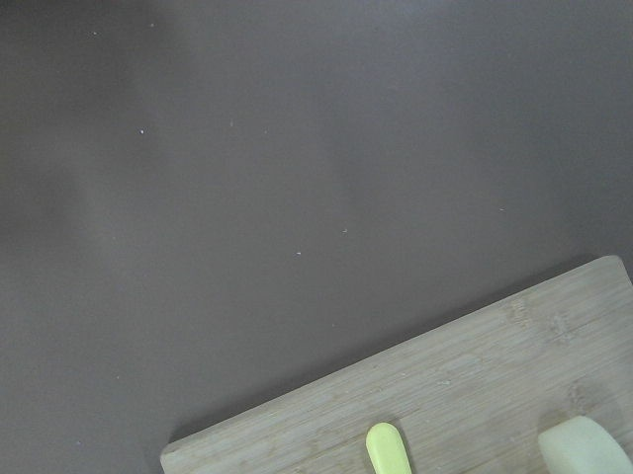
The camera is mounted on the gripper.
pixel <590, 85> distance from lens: 349 mm
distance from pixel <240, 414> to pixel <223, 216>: 130 mm
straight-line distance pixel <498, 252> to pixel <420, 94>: 127 mm
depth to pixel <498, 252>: 327 mm
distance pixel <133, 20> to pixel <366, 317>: 263 mm
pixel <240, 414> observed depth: 293 mm
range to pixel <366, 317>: 313 mm
